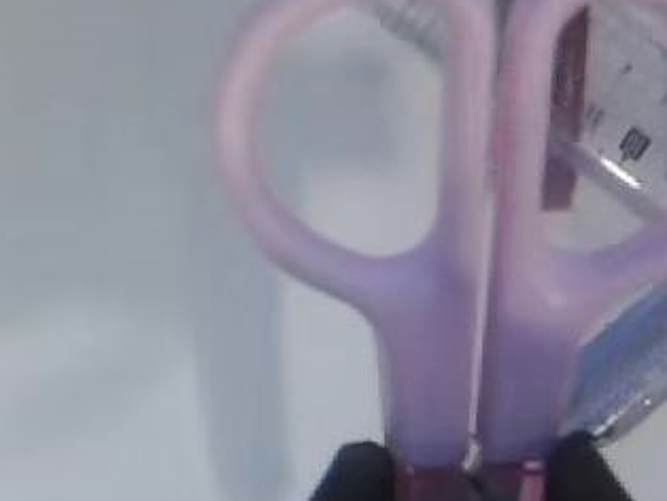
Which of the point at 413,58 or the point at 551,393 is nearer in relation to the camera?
the point at 551,393

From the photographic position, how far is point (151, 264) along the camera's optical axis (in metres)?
0.201

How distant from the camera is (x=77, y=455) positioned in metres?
0.207

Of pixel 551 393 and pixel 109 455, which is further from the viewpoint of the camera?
pixel 109 455

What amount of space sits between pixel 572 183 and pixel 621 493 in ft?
0.348

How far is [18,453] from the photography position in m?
0.205

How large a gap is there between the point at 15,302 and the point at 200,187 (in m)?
0.039

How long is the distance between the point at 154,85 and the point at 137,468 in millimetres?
73

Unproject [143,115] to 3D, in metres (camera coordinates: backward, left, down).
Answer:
(-0.196, 0.034, -0.025)

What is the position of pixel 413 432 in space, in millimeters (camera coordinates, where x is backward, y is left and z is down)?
(-115, -9, 20)

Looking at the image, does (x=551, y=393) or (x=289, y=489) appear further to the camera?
(x=289, y=489)

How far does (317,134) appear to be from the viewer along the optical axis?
199 millimetres

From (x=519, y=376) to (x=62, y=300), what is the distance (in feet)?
0.375

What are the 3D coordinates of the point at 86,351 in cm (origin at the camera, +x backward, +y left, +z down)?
(-20.3, 4.6, 1.9)

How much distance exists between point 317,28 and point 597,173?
2.33 inches

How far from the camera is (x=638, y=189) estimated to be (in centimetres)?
19.6

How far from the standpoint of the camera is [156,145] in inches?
7.76

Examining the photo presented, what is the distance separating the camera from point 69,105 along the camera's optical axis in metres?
0.194

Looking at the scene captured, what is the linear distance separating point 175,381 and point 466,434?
10.2 cm

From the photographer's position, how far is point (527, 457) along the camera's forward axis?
0.380 ft

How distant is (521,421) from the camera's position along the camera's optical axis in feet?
0.371
